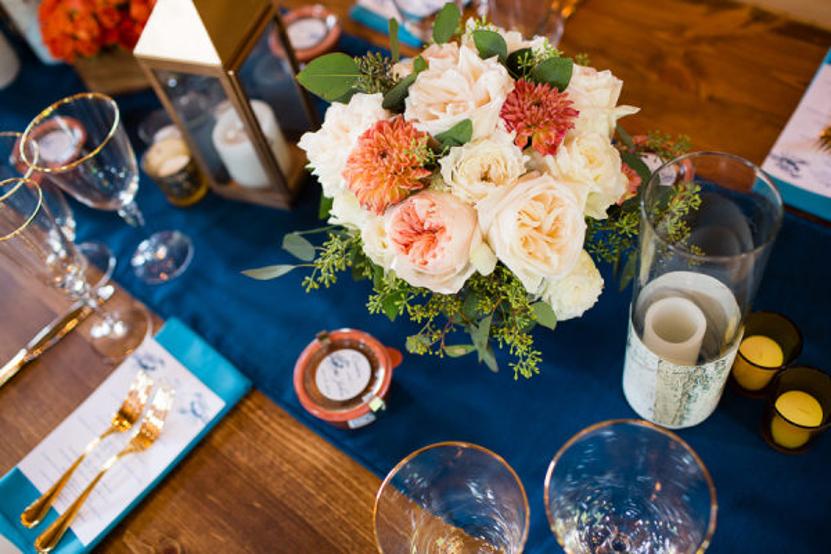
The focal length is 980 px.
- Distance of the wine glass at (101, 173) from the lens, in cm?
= 84.8
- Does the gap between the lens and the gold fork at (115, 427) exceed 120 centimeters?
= Nope.
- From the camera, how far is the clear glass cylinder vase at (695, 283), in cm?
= 67.6
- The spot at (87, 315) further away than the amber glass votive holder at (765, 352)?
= Yep.
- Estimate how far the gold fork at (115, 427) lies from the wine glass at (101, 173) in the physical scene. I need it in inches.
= 8.5
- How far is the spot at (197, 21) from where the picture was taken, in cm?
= 77.9
